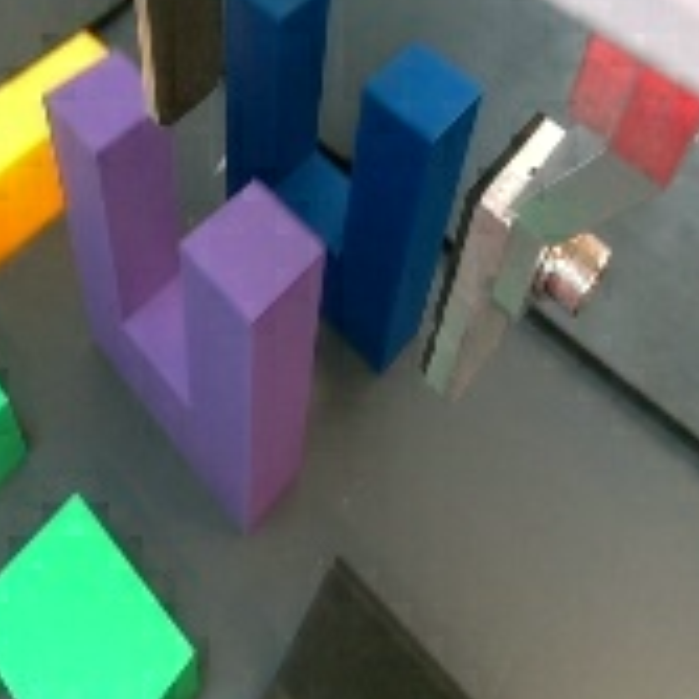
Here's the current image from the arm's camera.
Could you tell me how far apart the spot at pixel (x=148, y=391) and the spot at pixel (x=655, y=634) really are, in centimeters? About 20.5 centimeters.
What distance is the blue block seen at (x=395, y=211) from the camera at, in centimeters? Depth: 24.2 centimeters.
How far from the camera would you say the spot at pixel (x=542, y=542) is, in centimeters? The spot at pixel (x=542, y=542) sits about 27.0 centimeters away.
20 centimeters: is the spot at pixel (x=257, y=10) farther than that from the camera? yes
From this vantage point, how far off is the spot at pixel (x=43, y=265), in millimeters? That's 297 millimeters.
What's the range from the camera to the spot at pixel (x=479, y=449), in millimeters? Its depth is about 285 millimeters.
